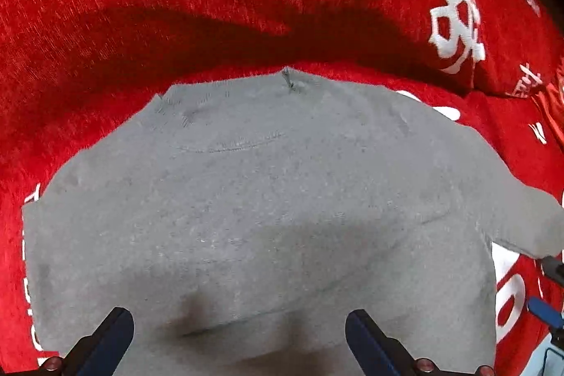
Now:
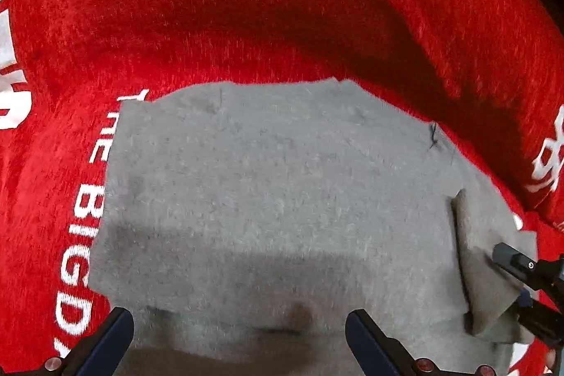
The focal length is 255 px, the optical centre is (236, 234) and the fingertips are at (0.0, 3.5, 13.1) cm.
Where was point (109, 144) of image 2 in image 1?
[24, 246]
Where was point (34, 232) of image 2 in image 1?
[13, 325]
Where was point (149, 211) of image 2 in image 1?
[55, 286]
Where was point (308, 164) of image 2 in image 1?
[150, 192]
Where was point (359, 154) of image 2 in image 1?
[199, 155]
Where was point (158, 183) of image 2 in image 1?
[55, 263]
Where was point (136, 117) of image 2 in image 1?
[32, 219]
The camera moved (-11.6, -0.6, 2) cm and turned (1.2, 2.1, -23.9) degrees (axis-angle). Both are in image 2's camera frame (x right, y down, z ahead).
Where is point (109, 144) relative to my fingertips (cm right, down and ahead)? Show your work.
In image 1: (24, 246)
Lens distortion: too large to triangulate
Estimated depth ≈ 18.4 cm
Right of the camera ≈ -10.6 cm
Down from the camera ≈ -7.5 cm
Offset = (right, down, depth) − fingertips = (-10.6, -7.5, 18.4) − (0.0, 3.5, 13.1) = (-10.6, -11.0, 5.3) cm
If I closed now, would that point be between the fingertips? no
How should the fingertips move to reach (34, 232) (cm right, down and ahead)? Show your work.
In image 1: (13, 325)
Lens distortion: too large to triangulate
Estimated depth ≈ 16.2 cm
Right of the camera ≈ -16.8 cm
Down from the camera ≈ -0.2 cm
Offset = (right, down, depth) − fingertips = (-16.8, -0.2, 16.2) − (0.0, 3.5, 13.1) = (-16.8, -3.7, 3.1) cm
If I closed now, would that point be between the fingertips? no
